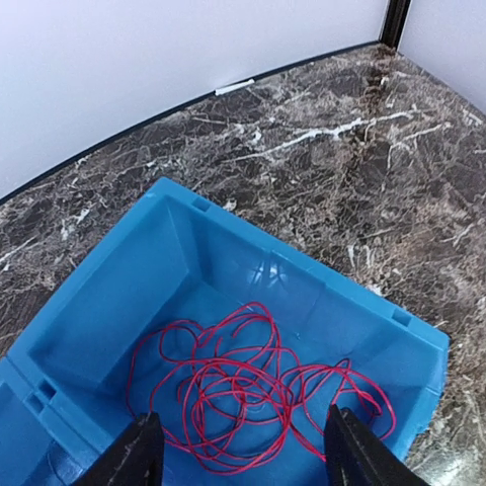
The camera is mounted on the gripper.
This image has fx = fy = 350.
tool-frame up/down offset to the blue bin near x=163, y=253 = Down by 0.02 meters
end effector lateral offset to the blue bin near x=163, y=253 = Left by 0.06 meters
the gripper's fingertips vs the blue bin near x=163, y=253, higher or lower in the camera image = Lower
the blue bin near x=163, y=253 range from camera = 0.25 meters
